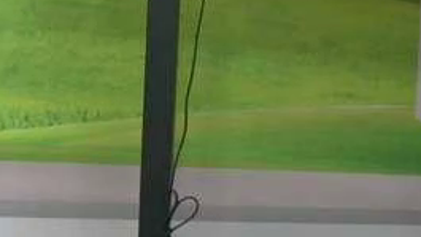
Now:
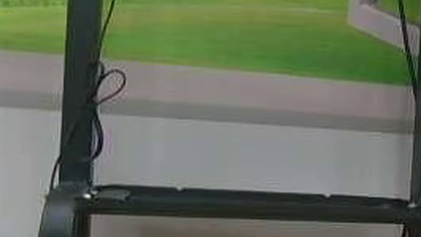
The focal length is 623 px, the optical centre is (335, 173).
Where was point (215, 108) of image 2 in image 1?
[285, 210]
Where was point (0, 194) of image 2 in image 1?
out of view
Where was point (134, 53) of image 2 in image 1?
[207, 160]
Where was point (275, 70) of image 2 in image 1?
[344, 169]
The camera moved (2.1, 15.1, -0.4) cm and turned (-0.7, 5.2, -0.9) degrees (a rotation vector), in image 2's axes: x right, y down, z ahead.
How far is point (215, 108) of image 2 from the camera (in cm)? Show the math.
Match in image 1: (285, 210)
Lens distortion: small
Without the rotation = (285, 210) rotated by (0.7, -5.2, 0.9) degrees = (227, 201)
Parallax in y = 201 - 108 = 93 px
Pixels from centre = 201 - 173 = 28 px
Depth = (focal length * move down - pixels from centre * move ahead) / parallax = (623 * 15.1 - 28 * (-0.4)) / 93 = (9407.3 - (-11.2)) / 93 = 9418.5 / 93 = 101.3 cm
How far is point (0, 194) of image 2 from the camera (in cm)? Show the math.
Match in image 1: out of view, so can't triangulate
Depth by eye ~ 92.2 cm
